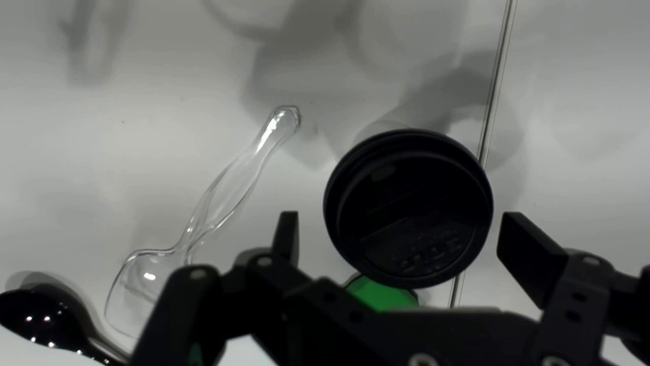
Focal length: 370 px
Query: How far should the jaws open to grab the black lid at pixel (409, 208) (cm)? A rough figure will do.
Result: 7 centimeters
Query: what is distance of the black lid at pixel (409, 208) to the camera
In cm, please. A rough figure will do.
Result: 16 centimeters
